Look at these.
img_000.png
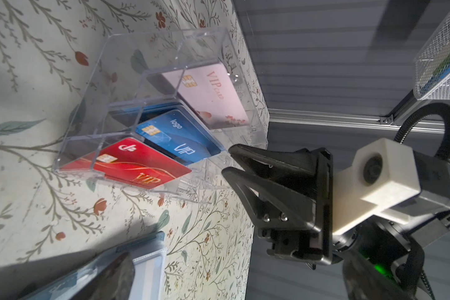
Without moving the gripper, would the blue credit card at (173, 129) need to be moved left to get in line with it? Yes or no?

no

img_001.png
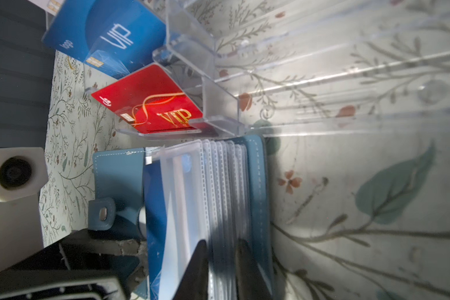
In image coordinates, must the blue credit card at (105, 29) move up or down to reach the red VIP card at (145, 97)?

down

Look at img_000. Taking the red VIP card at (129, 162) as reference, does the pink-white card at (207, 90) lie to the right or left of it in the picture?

right

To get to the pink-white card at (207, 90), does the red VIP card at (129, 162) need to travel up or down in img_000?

up

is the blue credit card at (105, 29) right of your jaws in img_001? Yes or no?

no

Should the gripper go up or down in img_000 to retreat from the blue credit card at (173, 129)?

down

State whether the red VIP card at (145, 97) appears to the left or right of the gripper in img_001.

left

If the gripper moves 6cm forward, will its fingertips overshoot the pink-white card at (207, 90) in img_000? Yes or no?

no

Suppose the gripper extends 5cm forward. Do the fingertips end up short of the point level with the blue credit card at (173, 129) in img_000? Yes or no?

yes

